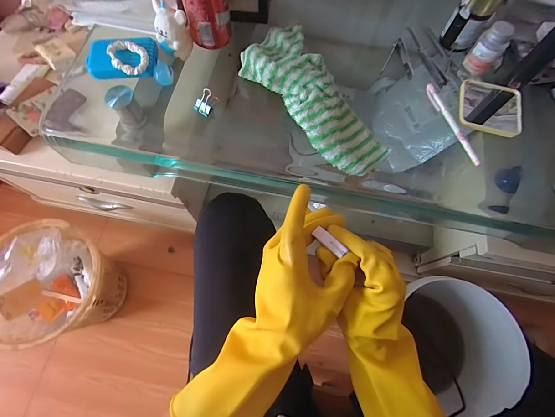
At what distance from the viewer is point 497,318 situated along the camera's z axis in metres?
0.597

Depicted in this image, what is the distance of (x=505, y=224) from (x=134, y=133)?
686mm

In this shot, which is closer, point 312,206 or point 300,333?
point 300,333

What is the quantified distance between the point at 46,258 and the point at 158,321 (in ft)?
1.025

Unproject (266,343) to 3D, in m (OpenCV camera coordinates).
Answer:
(-0.011, 0.131, 0.284)

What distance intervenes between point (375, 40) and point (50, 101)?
67.3 cm

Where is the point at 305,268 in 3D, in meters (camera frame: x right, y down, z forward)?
(0.026, 0.055, 0.270)

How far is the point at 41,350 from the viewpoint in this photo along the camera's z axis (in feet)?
2.555

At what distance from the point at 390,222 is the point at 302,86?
0.423m

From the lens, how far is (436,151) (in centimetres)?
63.1

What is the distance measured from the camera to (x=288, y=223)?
0.275 metres

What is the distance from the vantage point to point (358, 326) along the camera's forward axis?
11.29 inches

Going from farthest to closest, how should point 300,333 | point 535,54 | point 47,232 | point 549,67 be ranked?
1. point 47,232
2. point 549,67
3. point 535,54
4. point 300,333

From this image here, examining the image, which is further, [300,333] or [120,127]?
[120,127]

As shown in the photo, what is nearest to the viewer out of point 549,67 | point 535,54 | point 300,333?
point 300,333

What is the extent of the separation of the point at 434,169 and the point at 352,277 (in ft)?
1.785

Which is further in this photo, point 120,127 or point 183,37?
point 120,127

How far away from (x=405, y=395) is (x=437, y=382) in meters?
0.535

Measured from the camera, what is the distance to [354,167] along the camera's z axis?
15.31 inches

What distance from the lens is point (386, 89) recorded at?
0.755m

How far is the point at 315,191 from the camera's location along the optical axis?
2.338 ft

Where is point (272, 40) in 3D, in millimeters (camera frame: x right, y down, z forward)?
(-8, -271, 473)

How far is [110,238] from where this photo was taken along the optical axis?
2.836ft
